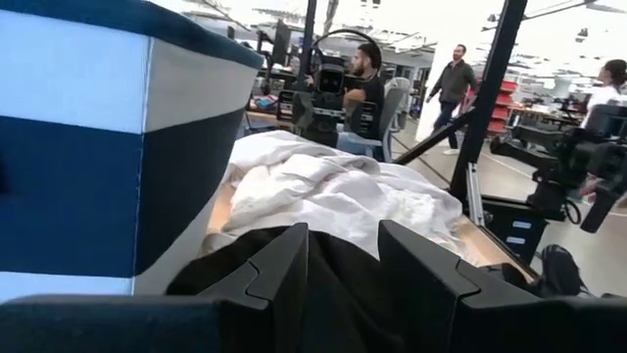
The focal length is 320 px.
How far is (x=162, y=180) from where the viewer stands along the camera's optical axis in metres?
0.15

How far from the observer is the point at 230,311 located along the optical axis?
38 millimetres

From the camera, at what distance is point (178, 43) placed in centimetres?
12.2

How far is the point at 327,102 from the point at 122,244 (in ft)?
1.61

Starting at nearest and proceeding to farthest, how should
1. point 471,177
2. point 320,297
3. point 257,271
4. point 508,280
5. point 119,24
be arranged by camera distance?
point 257,271 < point 119,24 < point 320,297 < point 508,280 < point 471,177

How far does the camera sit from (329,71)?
583 millimetres

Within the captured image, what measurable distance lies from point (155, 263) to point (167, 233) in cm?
1.6

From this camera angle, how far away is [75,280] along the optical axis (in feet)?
0.46

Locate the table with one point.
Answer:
(223, 211)

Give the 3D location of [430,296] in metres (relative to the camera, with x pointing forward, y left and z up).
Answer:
(0.071, -0.026, -0.026)

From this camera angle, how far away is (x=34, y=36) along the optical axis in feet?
0.34

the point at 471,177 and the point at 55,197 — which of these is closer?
the point at 55,197

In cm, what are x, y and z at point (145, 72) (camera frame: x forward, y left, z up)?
(11.2, 6.1, 3.8)

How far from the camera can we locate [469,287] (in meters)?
0.06

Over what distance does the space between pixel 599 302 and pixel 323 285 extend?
0.20 metres

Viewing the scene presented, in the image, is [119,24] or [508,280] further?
[508,280]

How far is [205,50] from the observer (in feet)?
0.48
